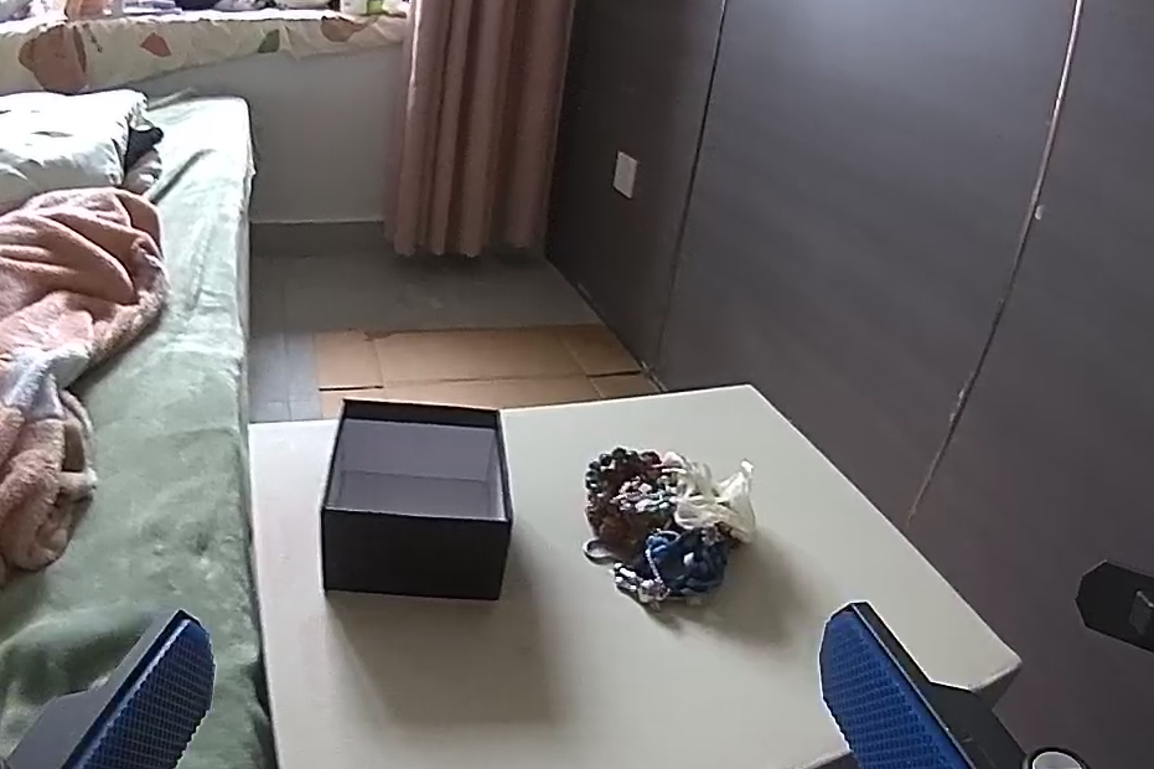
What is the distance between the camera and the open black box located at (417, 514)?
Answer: Around 41.8cm.
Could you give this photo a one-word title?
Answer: Bedside
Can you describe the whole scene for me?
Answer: A pale table stands beside a bed with a green cover and a crumpled pinkish blanket. On the table are an open dark box and a tangled pile of beaded strands. Behind it are a pink curtain, a dark panelled wall and some flattened cardboard on the floor.
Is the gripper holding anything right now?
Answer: No, nothing
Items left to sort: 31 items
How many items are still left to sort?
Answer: 31 items
